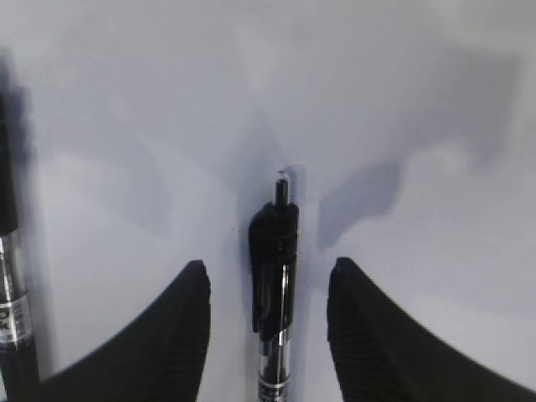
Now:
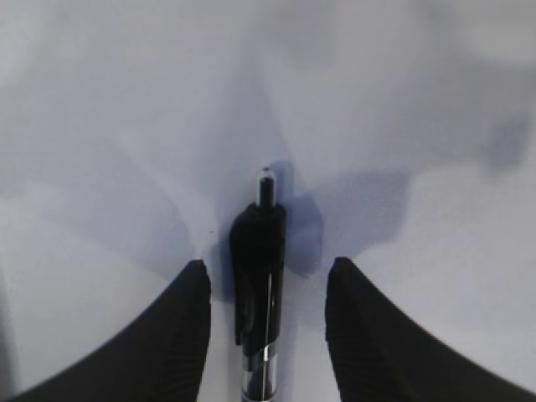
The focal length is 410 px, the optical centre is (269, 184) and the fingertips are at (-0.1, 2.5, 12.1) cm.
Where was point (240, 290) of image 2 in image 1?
[257, 281]
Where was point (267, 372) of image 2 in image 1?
[282, 356]
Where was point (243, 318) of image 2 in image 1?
[259, 307]
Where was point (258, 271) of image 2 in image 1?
[273, 264]
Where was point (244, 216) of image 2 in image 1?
[262, 214]
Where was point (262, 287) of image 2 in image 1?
[277, 278]
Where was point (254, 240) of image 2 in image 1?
[270, 234]
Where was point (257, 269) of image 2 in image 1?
[272, 262]
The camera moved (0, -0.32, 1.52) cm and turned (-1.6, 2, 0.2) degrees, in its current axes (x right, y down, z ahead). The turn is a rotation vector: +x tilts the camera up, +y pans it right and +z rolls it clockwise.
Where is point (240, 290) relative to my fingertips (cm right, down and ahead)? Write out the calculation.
Match in image 1: (257, 281)
Lens distortion: small
With the camera's turn undone = (257, 281) rotated by (1.6, -2, -0.2) degrees = (243, 269)
Disparity in y = 269 − 290 = -21 px
Pixels from centre = 269 − 184 = 85 px
Depth = (focal length × move down − pixels from centre × move ahead) / disparity = (410 × (-0.32) − 85 × 1.52) / (-21) = (-131.2 − 129.2) / (-21) = -260.4 / (-21) = 12.4 cm
Right of the camera = (x − centre x) × depth / focal length = (240 − 269) × 12.4 / 410 = -0.9 cm
Down from the camera = (y − centre y) × depth / focal length = (290 − 184) × 12.4 / 410 = 3.2 cm
Offset = (right, down, depth) − fingertips = (-0.9, 3.2, 12.4) − (-0.1, 2.5, 12.1) = (-0.8, 0.7, 0.3) cm
Between the fingers? yes
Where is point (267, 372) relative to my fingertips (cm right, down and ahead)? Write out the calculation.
Match in image 1: (282, 356)
Lens distortion: small
With the camera's turn undone = (282, 356) rotated by (1.6, -2, -0.2) degrees = (268, 343)
Disparity in y = 343 − 372 = -29 px
Pixels from centre = 343 − 184 = 159 px
Depth = (focal length × move down − pixels from centre × move ahead) / disparity = (410 × (-0.32) − 159 × 1.52) / (-29) = (-131.2 − 241.68) / (-29) = -372.88 / (-29) = 12.9 cm
Right of the camera = (x − centre x) × depth / focal length = (267 − 269) × 12.9 / 410 = -0.1 cm
Down from the camera = (y − centre y) × depth / focal length = (372 − 184) × 12.9 / 410 = 5.9 cm
Offset = (right, down, depth) − fingertips = (-0.1, 5.9, 12.9) − (-0.1, 2.5, 12.1) = (0.0, 3.4, 0.8) cm
Between the fingers? no
